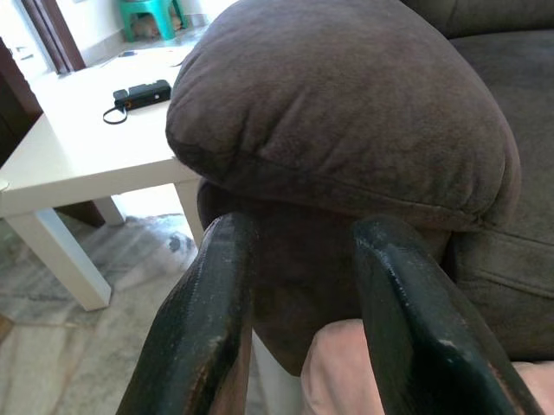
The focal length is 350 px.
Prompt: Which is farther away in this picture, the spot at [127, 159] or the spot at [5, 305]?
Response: the spot at [5, 305]

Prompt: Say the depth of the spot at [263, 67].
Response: 8.2 inches

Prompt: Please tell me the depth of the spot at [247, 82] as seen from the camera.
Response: 8.2 inches

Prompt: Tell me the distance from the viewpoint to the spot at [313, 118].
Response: 8.1 inches

